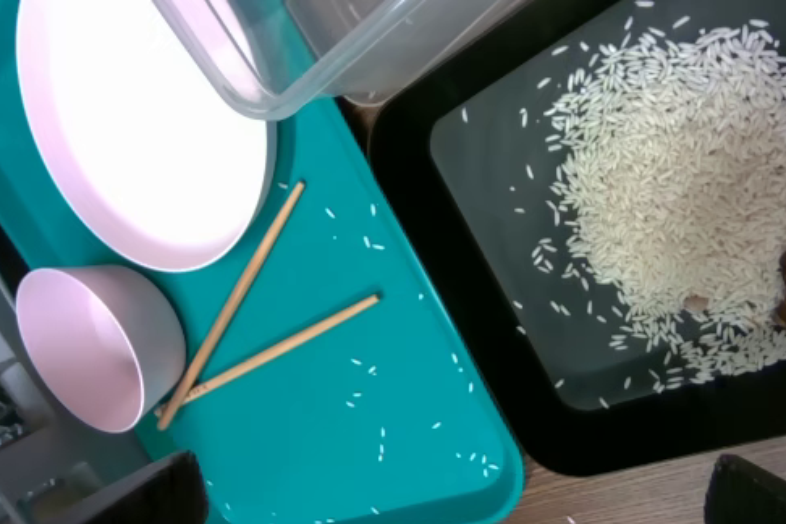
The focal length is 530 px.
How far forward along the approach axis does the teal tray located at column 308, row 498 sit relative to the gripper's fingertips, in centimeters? The teal tray located at column 308, row 498: 20.6 centimeters.
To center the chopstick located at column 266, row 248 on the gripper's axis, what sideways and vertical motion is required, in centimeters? Move 11.1 centimeters left and 3.5 centimeters down.
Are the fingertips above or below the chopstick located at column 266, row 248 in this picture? The fingertips appear below the chopstick located at column 266, row 248 in the picture.
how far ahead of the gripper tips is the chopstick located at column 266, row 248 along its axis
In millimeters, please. Around 218 millimeters to go.
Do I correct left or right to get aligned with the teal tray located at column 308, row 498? The answer is left.
